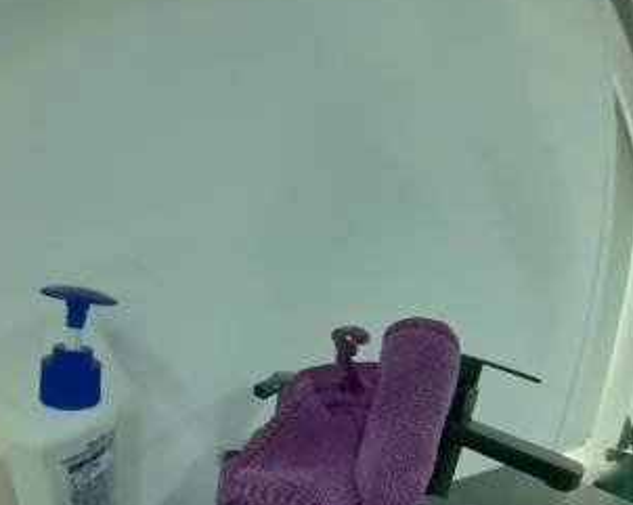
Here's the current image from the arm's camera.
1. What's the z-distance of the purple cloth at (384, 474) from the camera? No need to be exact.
3 inches
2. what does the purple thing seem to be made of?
it looks like a soft, fuzzy towel-like fabric, maybe microfiber.
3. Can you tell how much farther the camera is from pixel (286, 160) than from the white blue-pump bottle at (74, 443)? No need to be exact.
5 inches
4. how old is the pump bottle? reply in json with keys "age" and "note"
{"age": null, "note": "can't tell the bottle's age from a photo"}
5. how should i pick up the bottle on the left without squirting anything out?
grip it around the body and keep off the pump head so it doesn't get pressed down.
